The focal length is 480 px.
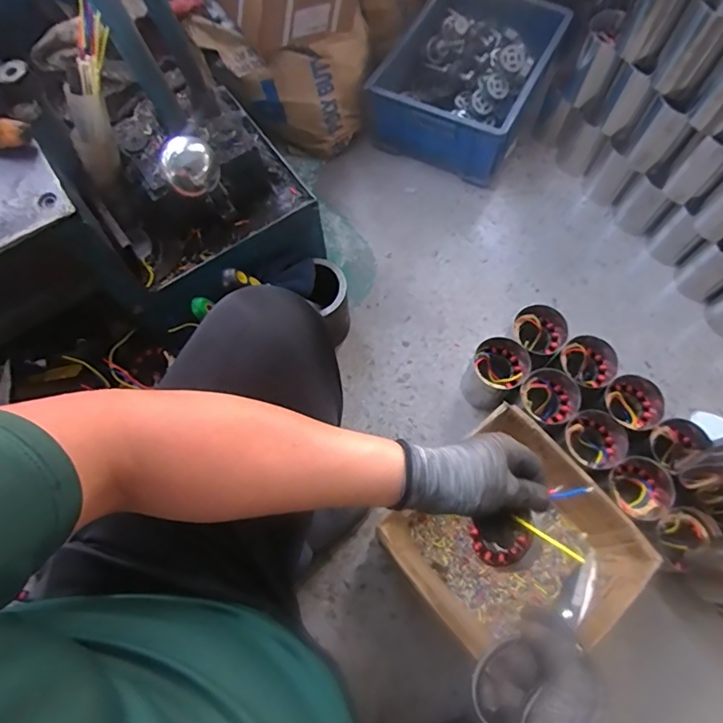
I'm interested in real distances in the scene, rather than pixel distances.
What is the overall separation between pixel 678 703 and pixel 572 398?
0.463 metres

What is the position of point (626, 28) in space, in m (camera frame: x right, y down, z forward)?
(0.433, -0.543, 0.796)

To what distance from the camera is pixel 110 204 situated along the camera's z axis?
68.9 cm

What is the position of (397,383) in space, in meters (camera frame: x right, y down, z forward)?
(0.068, 0.043, 0.892)

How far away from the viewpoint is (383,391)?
2.899 feet

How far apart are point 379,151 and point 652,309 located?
64.5 centimetres

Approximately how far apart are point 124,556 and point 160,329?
0.409m

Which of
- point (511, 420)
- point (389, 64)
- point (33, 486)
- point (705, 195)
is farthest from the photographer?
point (389, 64)

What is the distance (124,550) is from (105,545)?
17 mm

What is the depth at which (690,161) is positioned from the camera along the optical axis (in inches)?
32.01

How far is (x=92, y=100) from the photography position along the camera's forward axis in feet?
1.880

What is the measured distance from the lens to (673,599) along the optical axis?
725 millimetres

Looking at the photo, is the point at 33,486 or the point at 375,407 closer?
the point at 33,486

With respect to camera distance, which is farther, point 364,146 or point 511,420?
point 364,146

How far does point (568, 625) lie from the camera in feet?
1.328

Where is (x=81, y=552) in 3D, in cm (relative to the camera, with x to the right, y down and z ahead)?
(-24.0, 16.3, 40.5)

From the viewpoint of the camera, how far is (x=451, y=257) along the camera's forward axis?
0.990 m

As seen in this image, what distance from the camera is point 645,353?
899 mm

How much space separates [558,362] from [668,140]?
16.64 inches

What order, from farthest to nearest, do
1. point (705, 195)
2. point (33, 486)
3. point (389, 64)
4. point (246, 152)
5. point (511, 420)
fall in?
point (389, 64) > point (705, 195) > point (511, 420) > point (246, 152) > point (33, 486)

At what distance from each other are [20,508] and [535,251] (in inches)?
36.55

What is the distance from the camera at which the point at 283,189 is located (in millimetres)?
744

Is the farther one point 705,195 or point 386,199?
point 386,199
